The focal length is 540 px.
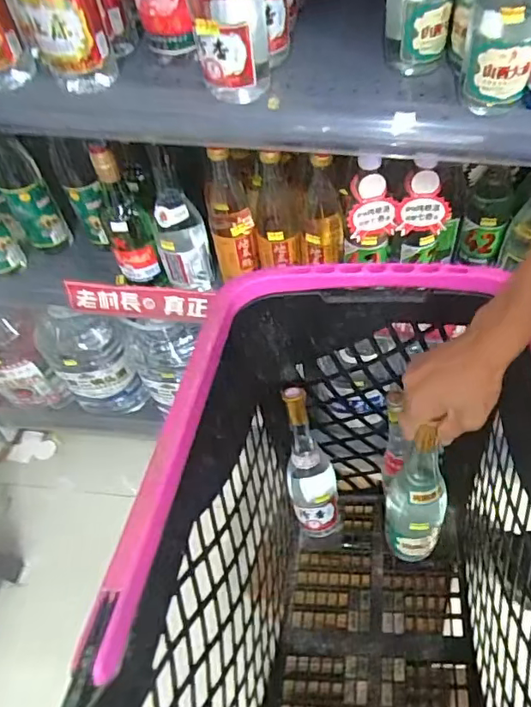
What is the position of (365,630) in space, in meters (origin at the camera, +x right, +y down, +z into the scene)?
(0.152, 0.400, 0.778)

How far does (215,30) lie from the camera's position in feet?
1.70

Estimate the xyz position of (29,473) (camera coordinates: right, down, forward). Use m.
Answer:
(-0.500, 0.262, 1.301)

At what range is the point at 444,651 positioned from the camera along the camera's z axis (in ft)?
2.42

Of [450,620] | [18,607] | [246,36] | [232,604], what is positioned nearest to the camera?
[246,36]

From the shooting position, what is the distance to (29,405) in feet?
3.89

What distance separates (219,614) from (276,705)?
273mm

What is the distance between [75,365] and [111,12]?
601 millimetres

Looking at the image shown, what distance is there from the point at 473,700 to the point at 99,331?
2.622 ft

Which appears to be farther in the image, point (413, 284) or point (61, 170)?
point (61, 170)

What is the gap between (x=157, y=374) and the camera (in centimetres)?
100.4

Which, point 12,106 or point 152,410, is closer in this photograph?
point 12,106

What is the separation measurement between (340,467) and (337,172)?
0.43 metres

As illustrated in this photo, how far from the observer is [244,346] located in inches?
29.42

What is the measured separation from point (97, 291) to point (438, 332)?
537 mm

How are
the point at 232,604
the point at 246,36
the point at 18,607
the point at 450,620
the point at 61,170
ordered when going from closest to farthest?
the point at 246,36 → the point at 232,604 → the point at 450,620 → the point at 61,170 → the point at 18,607

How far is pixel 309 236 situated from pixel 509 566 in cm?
47.8

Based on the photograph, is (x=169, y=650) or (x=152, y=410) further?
(x=152, y=410)

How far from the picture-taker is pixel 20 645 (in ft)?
3.90

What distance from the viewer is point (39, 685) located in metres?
1.19

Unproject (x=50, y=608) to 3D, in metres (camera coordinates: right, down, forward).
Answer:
(-0.426, 0.525, 1.220)

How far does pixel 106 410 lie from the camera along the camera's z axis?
117.4cm

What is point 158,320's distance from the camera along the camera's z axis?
938 mm
